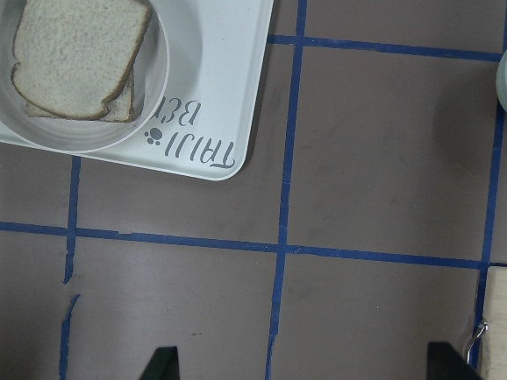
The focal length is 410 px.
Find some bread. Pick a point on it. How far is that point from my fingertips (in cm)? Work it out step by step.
Where the fingertips would meet: at (300, 353), depth ≈ 16.0 cm
Bread: at (76, 44), depth ≈ 41.4 cm
Ahead = object depth - fingertip depth = 41.4 - 16.0 = 25.4 cm
Right of the fingertips ≈ -20.9 cm
Down from the fingertips ≈ -22.3 cm
Distance = sqrt(ahead^2 + right^2 + down^2) = sqrt(25.4^2 + (-20.9)^2 + (-22.3)^2) = 39.7 cm
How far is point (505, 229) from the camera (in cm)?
47.1
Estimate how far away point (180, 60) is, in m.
0.464
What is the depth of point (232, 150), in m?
0.468
